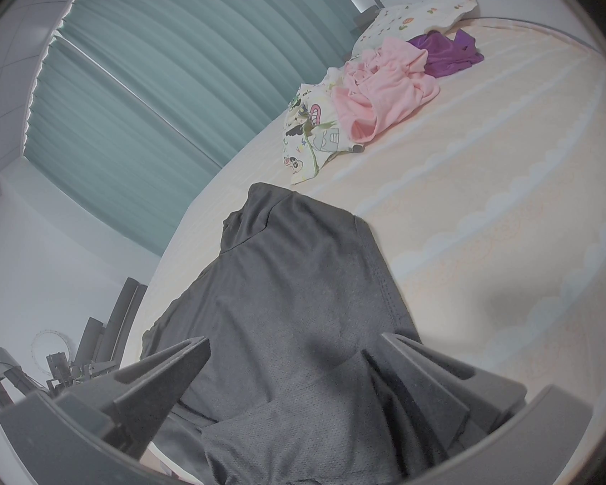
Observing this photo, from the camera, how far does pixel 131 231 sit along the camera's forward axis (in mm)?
1734

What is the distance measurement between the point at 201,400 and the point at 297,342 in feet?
0.462

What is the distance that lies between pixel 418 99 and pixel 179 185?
2.029m

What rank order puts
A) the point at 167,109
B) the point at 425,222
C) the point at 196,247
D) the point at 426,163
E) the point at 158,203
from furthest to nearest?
the point at 158,203
the point at 167,109
the point at 196,247
the point at 426,163
the point at 425,222

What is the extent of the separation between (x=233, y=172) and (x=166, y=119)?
1.148 metres

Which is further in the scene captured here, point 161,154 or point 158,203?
point 158,203

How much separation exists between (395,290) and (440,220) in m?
0.064

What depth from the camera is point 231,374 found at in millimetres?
152

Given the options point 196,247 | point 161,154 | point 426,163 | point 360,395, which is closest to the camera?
point 360,395

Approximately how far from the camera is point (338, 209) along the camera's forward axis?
0.172m

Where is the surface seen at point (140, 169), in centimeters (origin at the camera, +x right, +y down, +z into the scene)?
(-160.5, -74.4, 137.3)

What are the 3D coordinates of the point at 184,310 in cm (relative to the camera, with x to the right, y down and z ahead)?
(-21.8, 12.7, 29.2)

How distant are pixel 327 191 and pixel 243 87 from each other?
4.947 ft

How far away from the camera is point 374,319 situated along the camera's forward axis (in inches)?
4.51

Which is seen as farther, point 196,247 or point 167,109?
point 167,109

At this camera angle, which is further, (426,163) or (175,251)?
(175,251)

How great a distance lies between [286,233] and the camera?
223 mm

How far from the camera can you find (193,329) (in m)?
0.237

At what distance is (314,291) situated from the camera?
156 mm

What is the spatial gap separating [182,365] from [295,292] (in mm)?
116

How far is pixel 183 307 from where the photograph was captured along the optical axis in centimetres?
30.4

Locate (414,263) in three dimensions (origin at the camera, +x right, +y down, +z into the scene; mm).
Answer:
(79, 14, 120)

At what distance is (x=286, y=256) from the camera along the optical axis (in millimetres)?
201
